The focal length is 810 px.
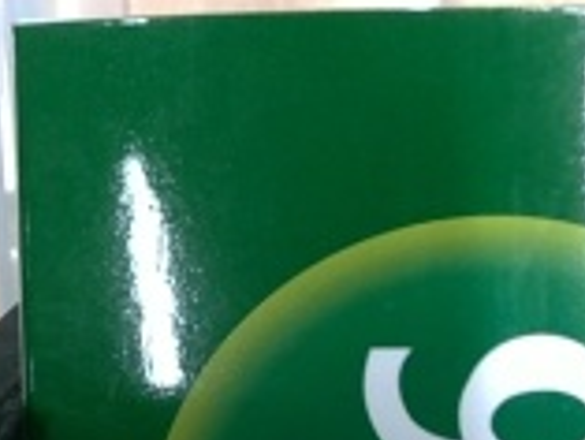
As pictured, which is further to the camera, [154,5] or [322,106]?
[154,5]

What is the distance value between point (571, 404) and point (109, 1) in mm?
205

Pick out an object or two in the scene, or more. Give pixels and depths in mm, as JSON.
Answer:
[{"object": "green carton", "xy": [486, 352], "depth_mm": 64}]

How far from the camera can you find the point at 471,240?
0.06 m

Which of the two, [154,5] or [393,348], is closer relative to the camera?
[393,348]

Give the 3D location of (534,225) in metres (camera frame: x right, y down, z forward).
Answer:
(0.020, 0.000, 0.064)

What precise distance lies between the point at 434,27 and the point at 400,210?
15mm

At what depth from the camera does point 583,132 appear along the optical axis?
64mm

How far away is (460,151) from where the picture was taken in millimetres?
64

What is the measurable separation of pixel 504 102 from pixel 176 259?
0.097 ft

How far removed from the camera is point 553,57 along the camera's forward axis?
63 mm

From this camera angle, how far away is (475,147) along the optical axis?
64 mm

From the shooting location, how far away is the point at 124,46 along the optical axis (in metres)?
0.07

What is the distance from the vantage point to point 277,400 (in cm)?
6.7

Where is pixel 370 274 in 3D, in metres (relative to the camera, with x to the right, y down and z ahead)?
(0.007, 0.004, 0.065)

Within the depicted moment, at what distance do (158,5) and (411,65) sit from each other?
0.19 m

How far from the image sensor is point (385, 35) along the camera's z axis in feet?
0.21
